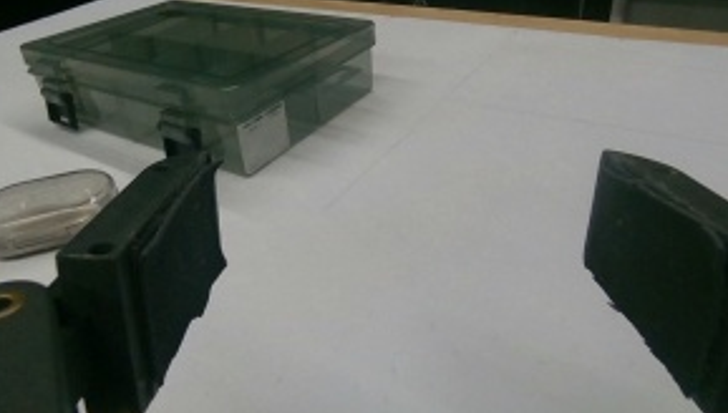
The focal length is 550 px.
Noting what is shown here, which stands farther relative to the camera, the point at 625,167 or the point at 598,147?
the point at 598,147

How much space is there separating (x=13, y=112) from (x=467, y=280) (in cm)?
34.9

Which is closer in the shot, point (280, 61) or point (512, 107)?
point (280, 61)

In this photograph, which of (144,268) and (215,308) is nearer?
(144,268)

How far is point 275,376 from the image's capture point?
18.4 centimetres

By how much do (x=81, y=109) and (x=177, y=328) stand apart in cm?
31.0

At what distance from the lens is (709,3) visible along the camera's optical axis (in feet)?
4.496

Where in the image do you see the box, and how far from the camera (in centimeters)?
(207, 76), 27.2 centimeters

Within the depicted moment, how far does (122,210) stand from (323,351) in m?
0.125

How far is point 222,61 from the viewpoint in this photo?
33.4cm

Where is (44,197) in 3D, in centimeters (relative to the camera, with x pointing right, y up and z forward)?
(-14.8, 0.4, 25.1)

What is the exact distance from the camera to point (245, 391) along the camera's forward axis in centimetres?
18.0

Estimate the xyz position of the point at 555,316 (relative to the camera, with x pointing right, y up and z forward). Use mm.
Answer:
(67, -38, 196)

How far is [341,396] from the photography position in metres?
0.175

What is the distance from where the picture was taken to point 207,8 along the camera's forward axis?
40.2 centimetres

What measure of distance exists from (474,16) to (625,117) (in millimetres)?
265

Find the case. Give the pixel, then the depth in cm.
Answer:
[41, 212], 24.4 cm

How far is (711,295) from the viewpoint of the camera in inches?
2.85

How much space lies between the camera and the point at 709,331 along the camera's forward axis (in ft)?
0.241
